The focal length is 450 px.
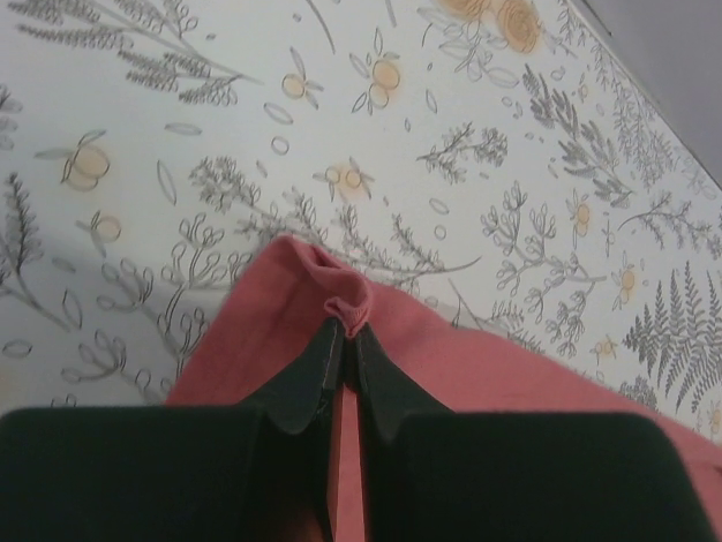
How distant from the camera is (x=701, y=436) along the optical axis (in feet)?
1.039

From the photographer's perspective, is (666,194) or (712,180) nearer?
(666,194)

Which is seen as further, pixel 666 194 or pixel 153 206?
pixel 666 194

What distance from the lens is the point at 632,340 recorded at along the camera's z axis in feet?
0.906

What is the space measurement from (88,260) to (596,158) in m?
0.254

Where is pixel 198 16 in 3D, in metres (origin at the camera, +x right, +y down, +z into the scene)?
(-0.054, -0.084, 0.148)

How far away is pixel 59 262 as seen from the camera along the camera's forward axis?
129 mm

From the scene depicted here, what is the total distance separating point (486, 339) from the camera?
0.706 ft

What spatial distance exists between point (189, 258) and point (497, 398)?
16.2cm

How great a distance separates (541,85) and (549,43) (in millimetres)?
24

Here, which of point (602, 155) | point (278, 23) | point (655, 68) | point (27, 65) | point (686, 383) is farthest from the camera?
point (686, 383)

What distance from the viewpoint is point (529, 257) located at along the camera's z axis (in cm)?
22.9

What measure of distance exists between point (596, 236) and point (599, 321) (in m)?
0.048

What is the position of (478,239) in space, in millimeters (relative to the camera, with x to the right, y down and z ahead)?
(54, -15, 211)

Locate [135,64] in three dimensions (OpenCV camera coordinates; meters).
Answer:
(-0.070, -0.064, 0.138)

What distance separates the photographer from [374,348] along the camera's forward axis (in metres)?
0.113

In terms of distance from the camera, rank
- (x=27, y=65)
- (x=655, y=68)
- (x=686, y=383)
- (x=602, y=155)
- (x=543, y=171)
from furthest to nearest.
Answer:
(x=686, y=383)
(x=655, y=68)
(x=602, y=155)
(x=543, y=171)
(x=27, y=65)

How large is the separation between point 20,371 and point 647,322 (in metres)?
0.319

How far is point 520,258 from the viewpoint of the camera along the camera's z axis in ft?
0.739

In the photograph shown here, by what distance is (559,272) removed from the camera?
9.47 inches

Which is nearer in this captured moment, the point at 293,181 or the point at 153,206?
the point at 153,206

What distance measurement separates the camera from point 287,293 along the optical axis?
0.167 metres

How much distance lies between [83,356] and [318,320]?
0.256 feet
